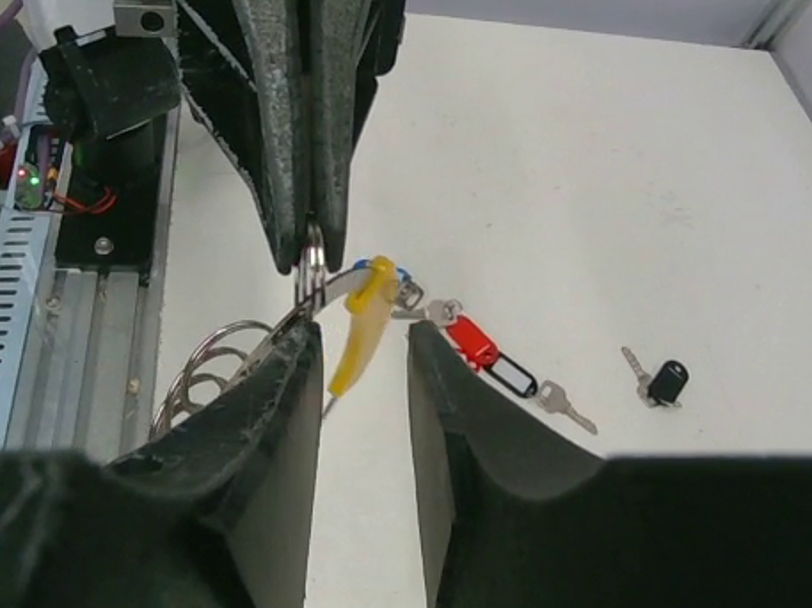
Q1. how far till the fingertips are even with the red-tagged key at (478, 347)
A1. 0.202 m.

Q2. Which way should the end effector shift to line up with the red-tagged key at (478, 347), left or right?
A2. Right.

